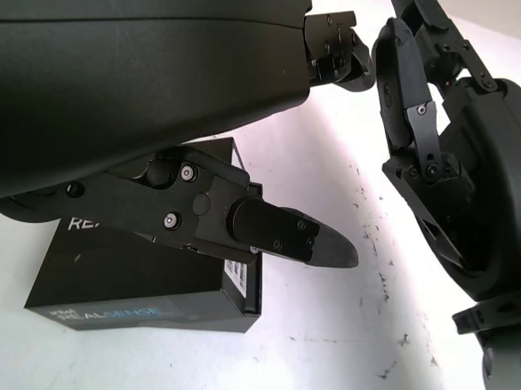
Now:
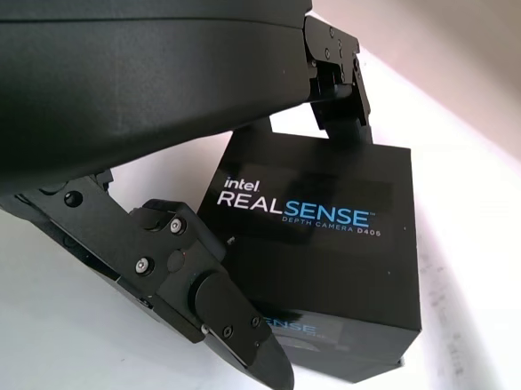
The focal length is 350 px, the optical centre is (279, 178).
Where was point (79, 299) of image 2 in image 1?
out of view
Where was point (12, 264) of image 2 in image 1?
out of view
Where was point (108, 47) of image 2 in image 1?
on the gripper
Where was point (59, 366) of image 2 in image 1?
out of view
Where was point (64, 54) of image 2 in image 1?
on the gripper
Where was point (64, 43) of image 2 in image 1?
on the gripper
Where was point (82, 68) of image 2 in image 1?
on the gripper
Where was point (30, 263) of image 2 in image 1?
out of view
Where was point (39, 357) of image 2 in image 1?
out of view
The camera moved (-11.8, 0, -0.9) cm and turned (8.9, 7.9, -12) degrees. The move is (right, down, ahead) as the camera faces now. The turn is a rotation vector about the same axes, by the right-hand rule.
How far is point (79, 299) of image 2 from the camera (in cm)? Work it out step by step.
Match in image 1: out of view, so can't triangulate
Estimated depth ~ 14.7 cm
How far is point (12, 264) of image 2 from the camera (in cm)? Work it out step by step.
Match in image 1: out of view, so can't triangulate
Estimated depth ~ 14.2 cm
